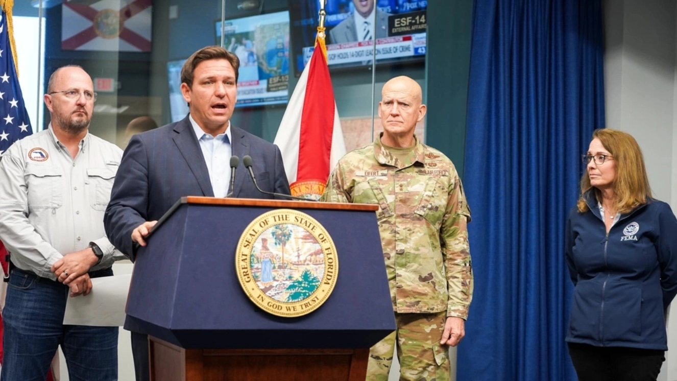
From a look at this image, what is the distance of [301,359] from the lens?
5.41 ft

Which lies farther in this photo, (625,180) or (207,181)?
(625,180)

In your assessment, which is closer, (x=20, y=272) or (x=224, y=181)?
(x=224, y=181)

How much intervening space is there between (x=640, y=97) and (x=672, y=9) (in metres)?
0.62

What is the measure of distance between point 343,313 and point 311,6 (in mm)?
3486

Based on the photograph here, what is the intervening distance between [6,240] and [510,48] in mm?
3024

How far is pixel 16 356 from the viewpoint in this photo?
2.69 metres

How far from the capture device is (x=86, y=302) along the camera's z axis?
2.65 metres

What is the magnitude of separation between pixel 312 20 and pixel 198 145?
2.80m

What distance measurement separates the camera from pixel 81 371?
2779 millimetres

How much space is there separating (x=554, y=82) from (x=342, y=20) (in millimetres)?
1386

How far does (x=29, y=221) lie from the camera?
2.79 metres

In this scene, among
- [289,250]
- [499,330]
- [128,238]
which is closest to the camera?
[289,250]

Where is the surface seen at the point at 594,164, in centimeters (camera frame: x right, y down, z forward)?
(108, -11, 316)

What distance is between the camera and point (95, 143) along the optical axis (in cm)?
297

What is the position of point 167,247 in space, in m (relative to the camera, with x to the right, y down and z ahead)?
(-0.37, 0.12, 1.61)

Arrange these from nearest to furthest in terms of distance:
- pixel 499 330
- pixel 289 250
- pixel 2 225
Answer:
pixel 289 250 → pixel 2 225 → pixel 499 330

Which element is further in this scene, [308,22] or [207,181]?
[308,22]

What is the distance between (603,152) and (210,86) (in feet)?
5.97

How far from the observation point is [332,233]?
5.35 feet

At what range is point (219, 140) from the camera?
2.16 meters

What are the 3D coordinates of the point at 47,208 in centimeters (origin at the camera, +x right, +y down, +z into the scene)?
(-108, 7, 280)

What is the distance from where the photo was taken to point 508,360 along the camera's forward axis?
4398 millimetres
